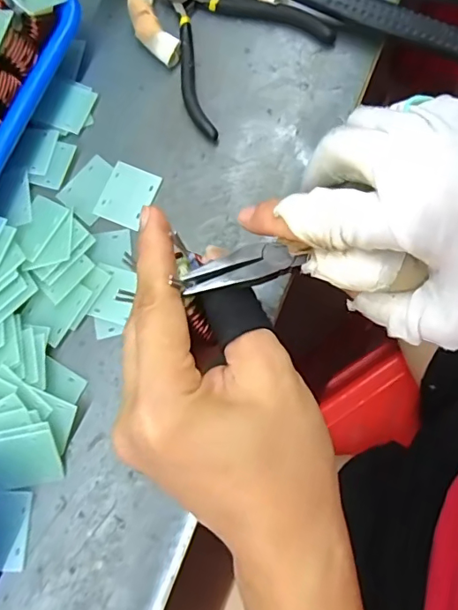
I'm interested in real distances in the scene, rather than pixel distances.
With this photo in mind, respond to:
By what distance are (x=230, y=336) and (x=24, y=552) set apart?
16.4 cm

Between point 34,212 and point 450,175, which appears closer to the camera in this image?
point 450,175

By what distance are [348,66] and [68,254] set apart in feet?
0.66

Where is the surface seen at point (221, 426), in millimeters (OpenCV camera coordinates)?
(-2, 38, 180)

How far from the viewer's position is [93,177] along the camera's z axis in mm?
298

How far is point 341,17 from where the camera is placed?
283mm

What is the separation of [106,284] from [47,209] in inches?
2.26

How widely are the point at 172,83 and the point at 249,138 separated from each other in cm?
6.3

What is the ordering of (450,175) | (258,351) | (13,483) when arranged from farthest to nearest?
(13,483) > (258,351) > (450,175)

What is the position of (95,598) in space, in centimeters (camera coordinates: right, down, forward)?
(-6.2, 13.6, 27.4)

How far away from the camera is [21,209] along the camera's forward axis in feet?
0.97

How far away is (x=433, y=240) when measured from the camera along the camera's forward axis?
0.17 meters

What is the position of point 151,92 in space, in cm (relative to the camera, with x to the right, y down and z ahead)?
(-4.8, -13.5, 30.4)

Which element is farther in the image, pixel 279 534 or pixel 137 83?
pixel 137 83

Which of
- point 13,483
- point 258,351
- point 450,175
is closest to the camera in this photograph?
point 450,175

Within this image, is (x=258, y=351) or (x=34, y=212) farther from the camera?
(x=34, y=212)

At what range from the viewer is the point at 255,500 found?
18.5 cm

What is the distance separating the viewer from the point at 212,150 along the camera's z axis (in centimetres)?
29.5

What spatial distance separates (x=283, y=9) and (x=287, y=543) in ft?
0.94

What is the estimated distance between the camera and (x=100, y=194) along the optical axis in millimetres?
296

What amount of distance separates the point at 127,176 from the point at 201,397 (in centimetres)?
16.3

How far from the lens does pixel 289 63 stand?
11.71 inches

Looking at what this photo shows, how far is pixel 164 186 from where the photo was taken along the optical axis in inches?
11.62
